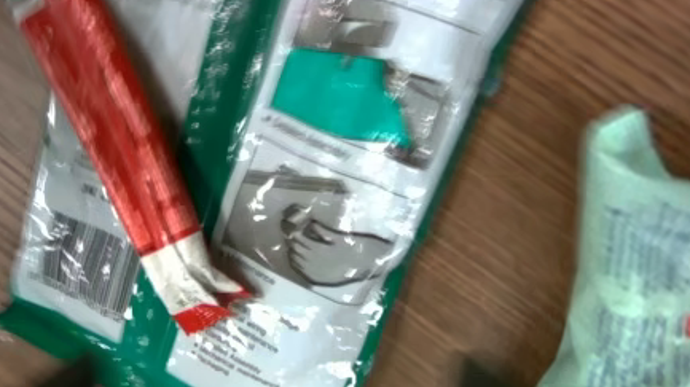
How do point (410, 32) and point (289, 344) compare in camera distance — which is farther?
point (289, 344)

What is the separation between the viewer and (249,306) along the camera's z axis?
0.582ft

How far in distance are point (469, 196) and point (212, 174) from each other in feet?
0.268

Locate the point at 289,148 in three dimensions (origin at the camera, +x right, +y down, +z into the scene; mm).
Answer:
(-18, -14, 161)

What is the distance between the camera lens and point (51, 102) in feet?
0.571

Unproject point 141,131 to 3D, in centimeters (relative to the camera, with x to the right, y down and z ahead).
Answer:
(-6.6, -2.0, 16.1)

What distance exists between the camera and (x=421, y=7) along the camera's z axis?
14.8cm

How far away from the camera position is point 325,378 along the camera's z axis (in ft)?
0.601

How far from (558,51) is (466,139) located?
33mm

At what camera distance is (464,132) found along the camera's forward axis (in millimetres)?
157

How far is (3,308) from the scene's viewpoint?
0.664ft

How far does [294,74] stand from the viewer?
0.157 meters

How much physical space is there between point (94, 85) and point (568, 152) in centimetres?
14.5

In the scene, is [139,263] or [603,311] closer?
[603,311]

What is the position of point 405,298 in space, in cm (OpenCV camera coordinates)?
(1.9, 3.5, 17.5)

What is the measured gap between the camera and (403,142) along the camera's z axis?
159 mm

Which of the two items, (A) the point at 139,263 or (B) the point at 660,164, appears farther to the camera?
(A) the point at 139,263

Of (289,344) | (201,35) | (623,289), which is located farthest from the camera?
(289,344)

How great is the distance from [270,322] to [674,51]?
14.1cm

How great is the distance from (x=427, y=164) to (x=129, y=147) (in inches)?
3.74

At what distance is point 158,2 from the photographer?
15.8 cm

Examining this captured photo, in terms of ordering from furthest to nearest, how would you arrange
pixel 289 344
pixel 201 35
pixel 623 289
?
pixel 289 344 → pixel 201 35 → pixel 623 289

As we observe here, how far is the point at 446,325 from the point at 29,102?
16.7 centimetres
